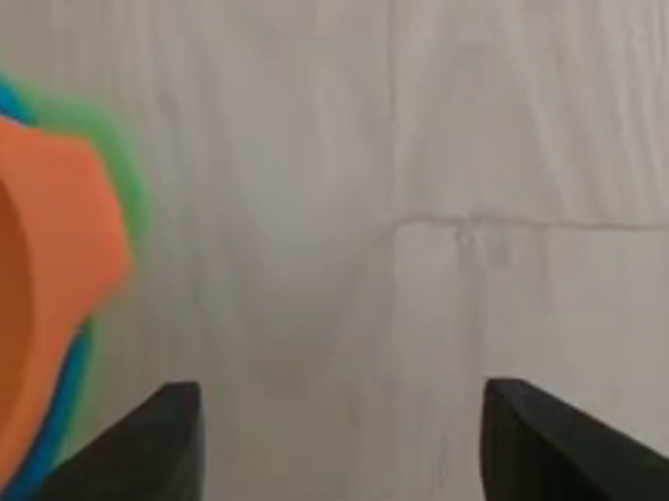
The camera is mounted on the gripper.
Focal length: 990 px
Q1. Estimate the distance from the camera to the spot at 655,481. Answer in a sentence.
A1. The distance from the camera to the spot at 655,481 is 8.2cm.

Q2. How far from the camera would you say the spot at 465,80 is? Answer in a sentence.
A2. The z-distance from the camera to the spot at 465,80 is 16.3cm.

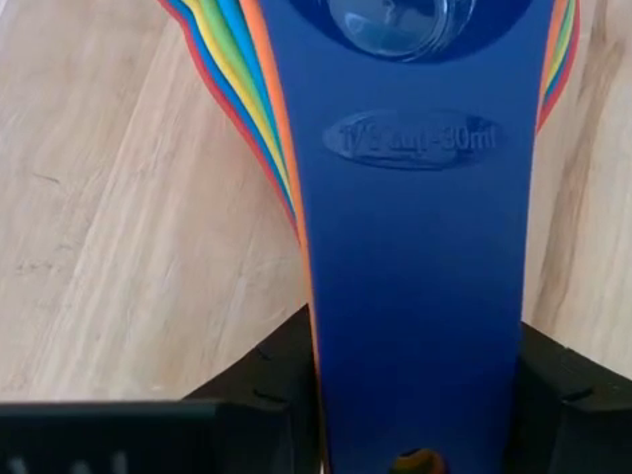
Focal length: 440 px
Q3. Estimate the distance from the camera to the spot at 196,281. Answer in a sentence.
A3. The distance from the camera to the spot at 196,281 is 13.3cm.

Q4. How far from the camera would you say the spot at 470,23 is? Answer in a sentence.
A4. The z-distance from the camera to the spot at 470,23 is 6.3cm.

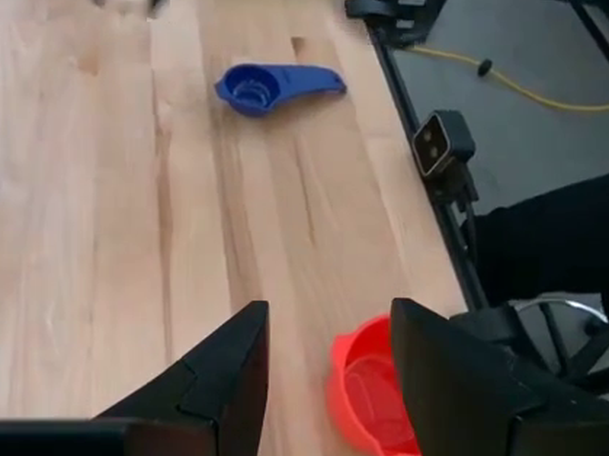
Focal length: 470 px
Q5. Estimate the distance from the camera to the spot at 128,89. Answer in a sentence.
A5. The distance from the camera to the spot at 128,89 is 41.3cm.

Q6. How far from the camera would you say the spot at 278,82 is? Answer in a sentence.
A6. The z-distance from the camera to the spot at 278,82 is 42.5cm.

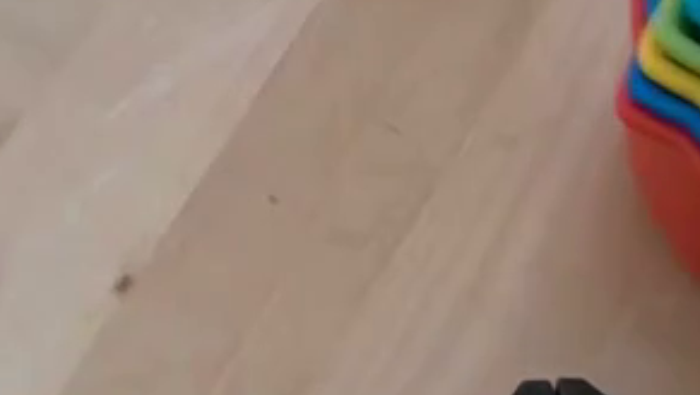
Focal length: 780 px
Q7. Estimate the distance from the camera to the spot at 388,198. Answer in a sentence.
A7. The distance from the camera to the spot at 388,198 is 16.8cm.

Q8. How far from the camera would you say the spot at 104,8 is? Answer in a sentence.
A8. The z-distance from the camera to the spot at 104,8 is 20.2cm.

